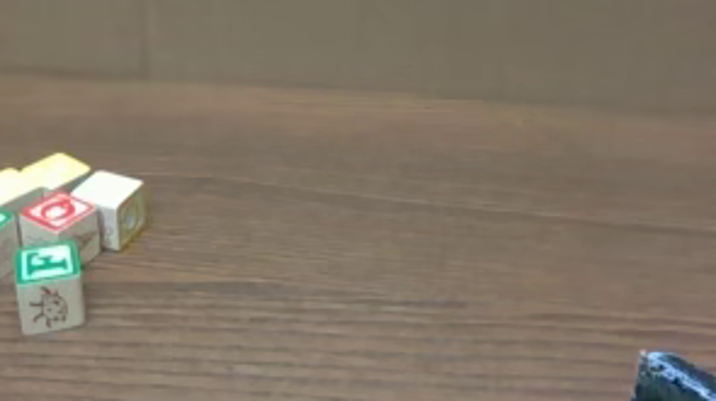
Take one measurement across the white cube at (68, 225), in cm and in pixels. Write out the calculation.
Physical size ≈ 4.2 cm
Opposite edges: (20, 213), (98, 233)
Size in the image = √((98 - 20)² + (233 - 213)²) = 81 px
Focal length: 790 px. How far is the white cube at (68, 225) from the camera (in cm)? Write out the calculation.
Distance = focal length · physical size / size in the image = 790 · 4.2 / 81 = 41.0 cm
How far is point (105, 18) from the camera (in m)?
0.652
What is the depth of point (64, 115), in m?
0.597
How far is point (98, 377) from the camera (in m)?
0.351
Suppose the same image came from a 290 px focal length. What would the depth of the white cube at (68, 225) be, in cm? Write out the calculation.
Distance = focal length · physical size / size in the image = 290 · 4.2 / 81 = 15.0 cm
